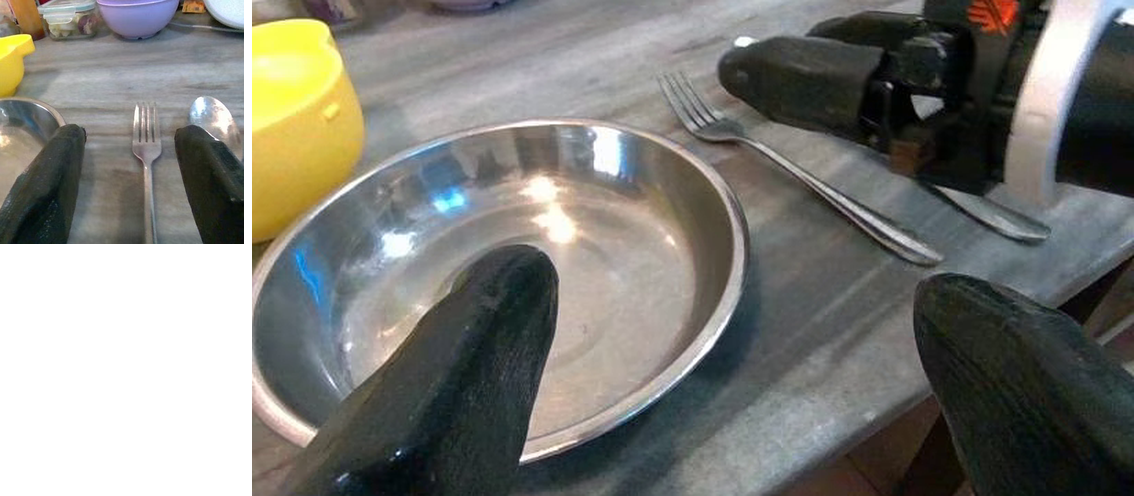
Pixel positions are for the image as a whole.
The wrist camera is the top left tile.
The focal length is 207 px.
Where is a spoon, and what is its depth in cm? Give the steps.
Pixel: (214, 122)
Edge pixels: (193, 102), (240, 139)
Span in pixels = sqrt((240 - 193)^2 + (139 - 102)^2) = 60 px
True span ≈ 4.8 cm
Distance = focal length * true span / span in pixels = 207 * 4.8 / 60 = 16.6 cm
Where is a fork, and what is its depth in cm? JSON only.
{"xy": [147, 142], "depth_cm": 16.8}
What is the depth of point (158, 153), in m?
0.158
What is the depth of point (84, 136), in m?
0.104
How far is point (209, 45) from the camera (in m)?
0.306
